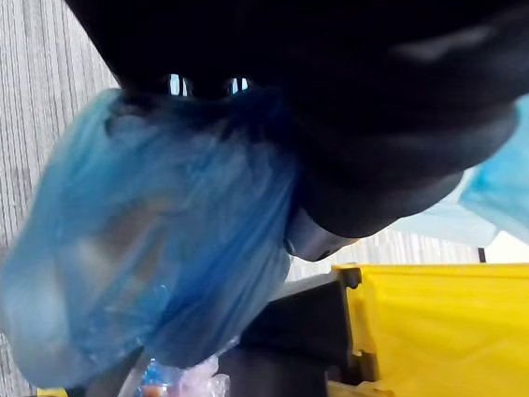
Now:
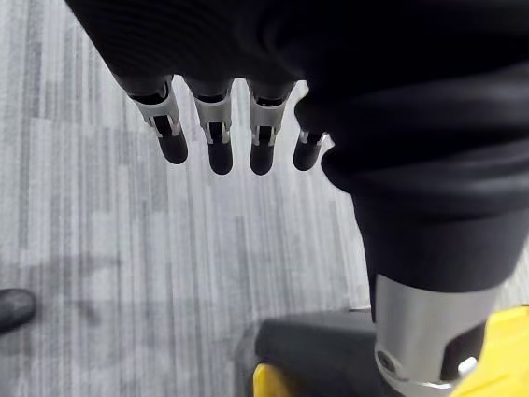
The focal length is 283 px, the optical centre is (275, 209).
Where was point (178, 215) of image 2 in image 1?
out of view
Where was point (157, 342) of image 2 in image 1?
out of view
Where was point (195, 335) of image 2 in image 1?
out of view
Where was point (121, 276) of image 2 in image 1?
out of view
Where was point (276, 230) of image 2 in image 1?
hidden
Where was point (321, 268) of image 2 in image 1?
hidden
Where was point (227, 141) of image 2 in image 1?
moved
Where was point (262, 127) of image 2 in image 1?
moved
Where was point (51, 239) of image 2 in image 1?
out of view
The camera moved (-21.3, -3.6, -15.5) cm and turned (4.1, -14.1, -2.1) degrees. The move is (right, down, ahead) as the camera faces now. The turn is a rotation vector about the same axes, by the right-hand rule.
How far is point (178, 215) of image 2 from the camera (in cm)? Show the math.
In image 1: out of view, so can't triangulate
Depth ≈ 58.7 cm
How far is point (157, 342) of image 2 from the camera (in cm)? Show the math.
In image 1: out of view, so can't triangulate
Depth ≈ 53.5 cm
